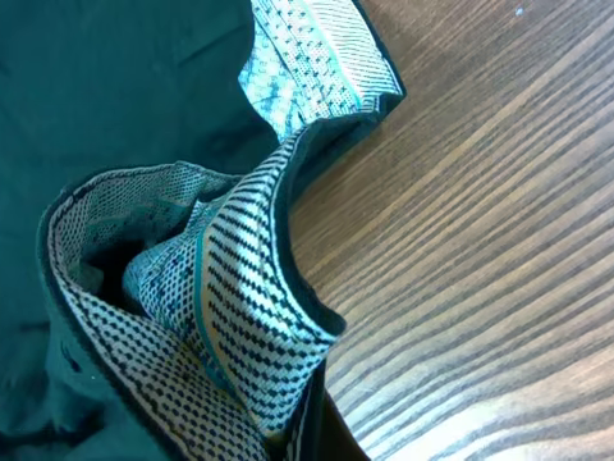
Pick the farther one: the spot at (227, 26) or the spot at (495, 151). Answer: spot at (227, 26)
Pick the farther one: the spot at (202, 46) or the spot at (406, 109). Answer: spot at (202, 46)
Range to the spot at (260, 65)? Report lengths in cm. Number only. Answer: 21.6
